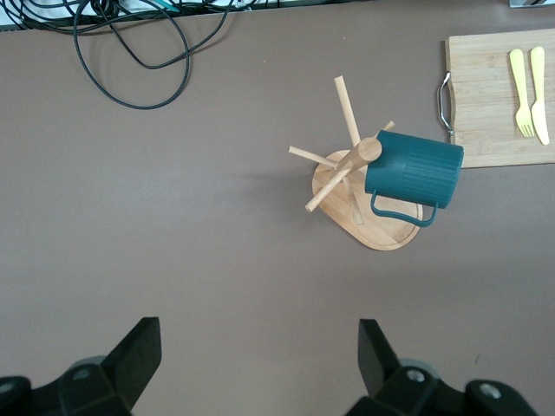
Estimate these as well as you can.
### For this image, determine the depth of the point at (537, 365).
I'd say 61.9 centimeters.

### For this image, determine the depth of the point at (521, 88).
I'd say 59.3 centimeters.

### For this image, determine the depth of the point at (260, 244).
I'd say 63.3 centimeters.

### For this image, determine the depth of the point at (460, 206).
I'd say 62.1 centimeters.

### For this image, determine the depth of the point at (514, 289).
I'd say 61.9 centimeters.

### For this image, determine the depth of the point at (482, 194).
I'd say 62.0 centimeters.

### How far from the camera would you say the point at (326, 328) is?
It's roughly 63.1 centimeters from the lens.

